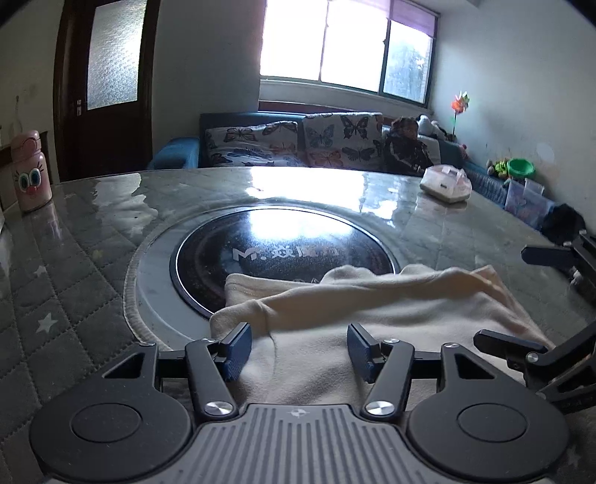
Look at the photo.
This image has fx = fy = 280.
does the surface at 352,156 sit closer to the lens than the surface at 297,386 does
Yes or no?
no
how far is it the surface at 431,335 to the surface at 352,156
Tell me briefly.
My estimate is 1.83 m.
Is the surface at 430,80 nearer the camera than the surface at 472,144 is? Yes or no?
no
Which is closer to where the photo was taken from, the surface at 431,335 or the surface at 354,91? Tell me briefly.
Going with the surface at 431,335.
What's the distance to the surface at 394,51 from the camera position? Tell me briefly.
Roughly 2.27 m.
